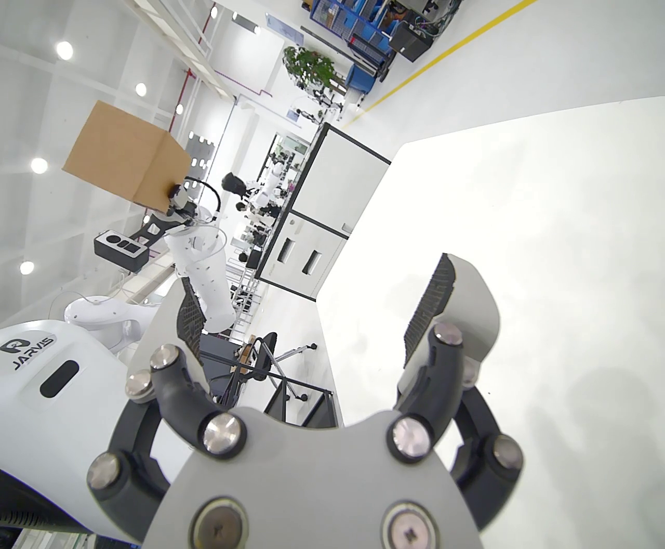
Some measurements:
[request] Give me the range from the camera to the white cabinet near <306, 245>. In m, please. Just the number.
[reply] 1.11
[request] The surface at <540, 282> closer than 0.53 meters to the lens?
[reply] Yes
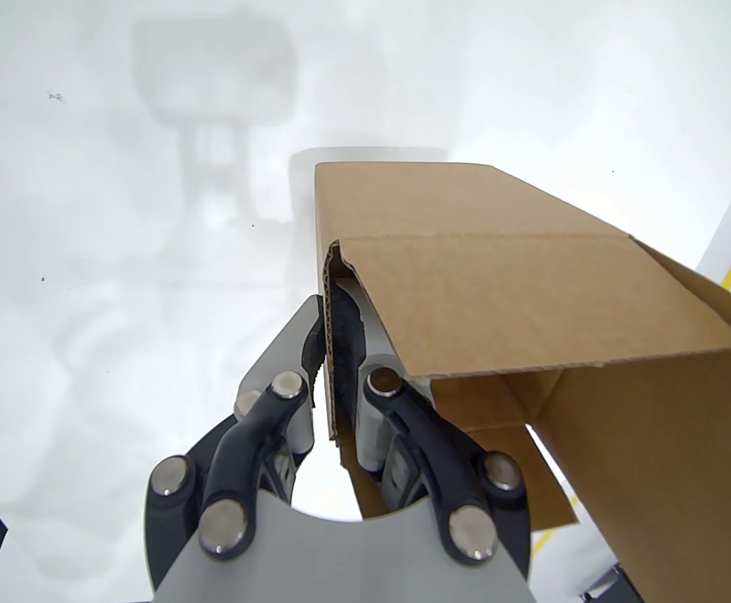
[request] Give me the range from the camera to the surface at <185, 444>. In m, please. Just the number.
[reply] 0.25
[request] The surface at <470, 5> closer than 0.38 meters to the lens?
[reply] Yes
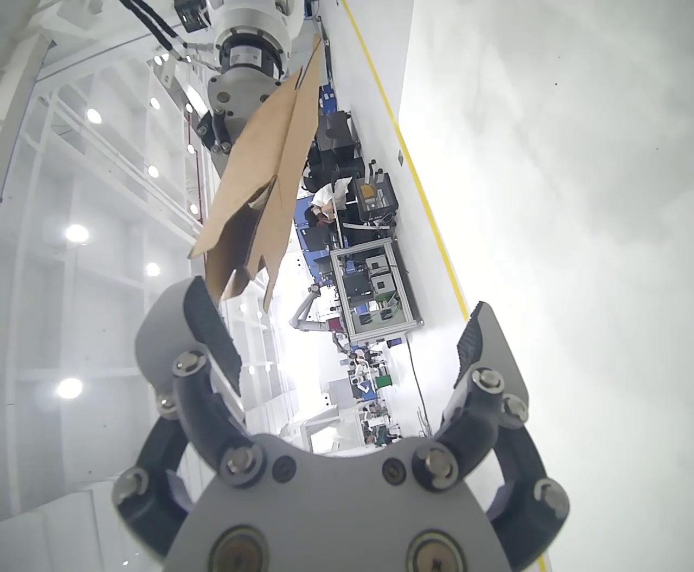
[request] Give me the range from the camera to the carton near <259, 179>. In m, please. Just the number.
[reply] 0.18
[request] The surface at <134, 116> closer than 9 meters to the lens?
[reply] Yes
